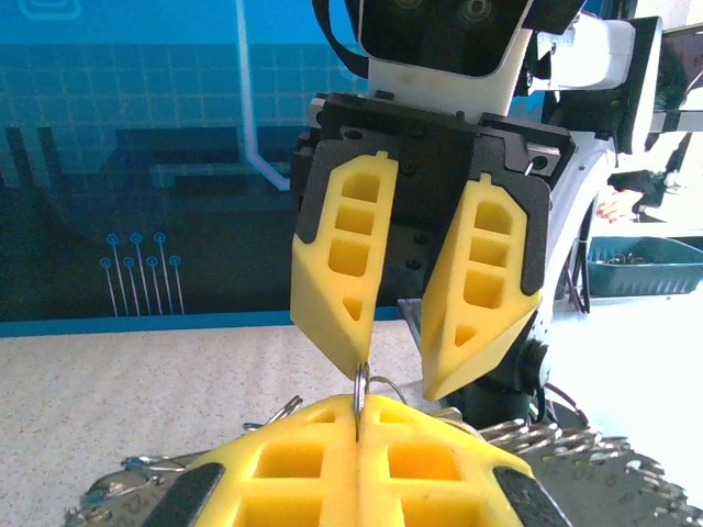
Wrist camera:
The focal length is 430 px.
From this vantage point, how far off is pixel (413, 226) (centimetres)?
17 cm
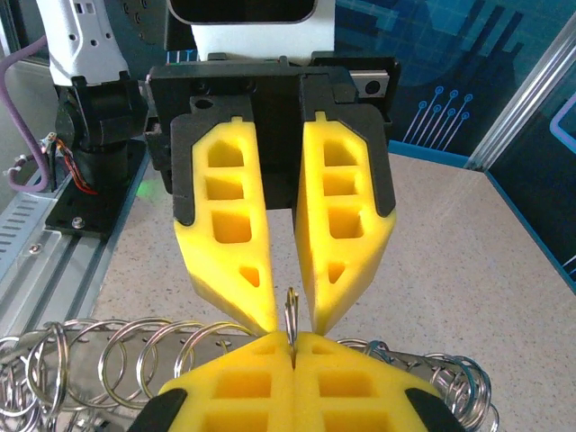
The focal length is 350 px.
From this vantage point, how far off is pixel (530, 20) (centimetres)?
67 cm
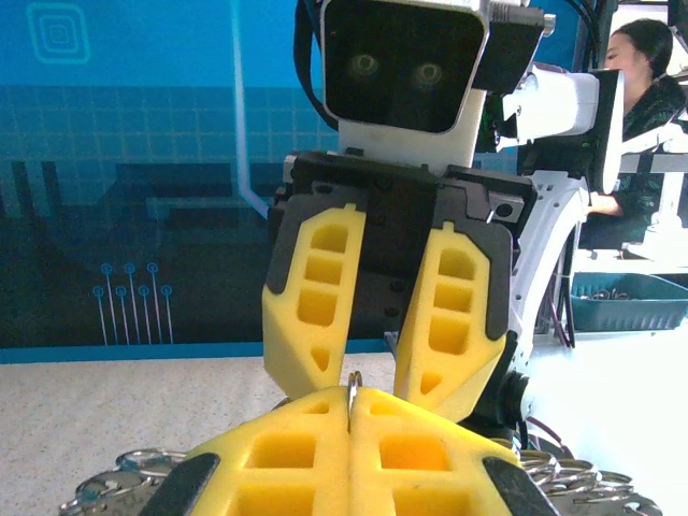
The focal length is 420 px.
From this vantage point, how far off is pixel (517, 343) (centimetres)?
36 cm
